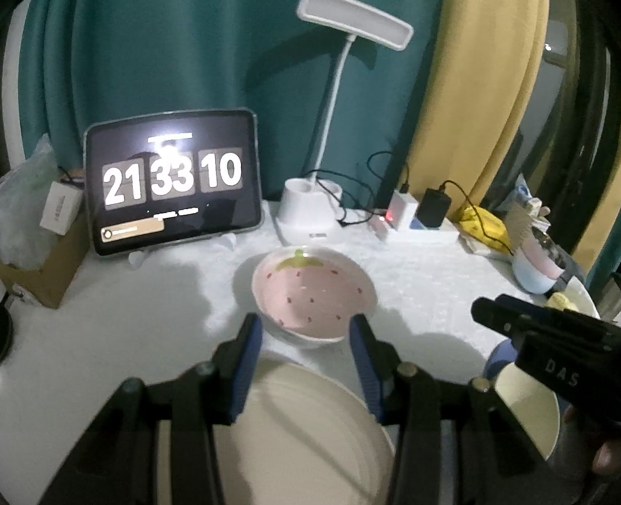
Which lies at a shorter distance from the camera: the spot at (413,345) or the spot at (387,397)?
The spot at (387,397)
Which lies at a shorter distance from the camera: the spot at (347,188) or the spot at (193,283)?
The spot at (193,283)
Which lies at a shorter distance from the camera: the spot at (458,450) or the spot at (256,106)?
The spot at (458,450)
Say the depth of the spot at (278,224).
Approximately 0.388 m
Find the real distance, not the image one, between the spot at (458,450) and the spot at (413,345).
Approximately 0.244 m
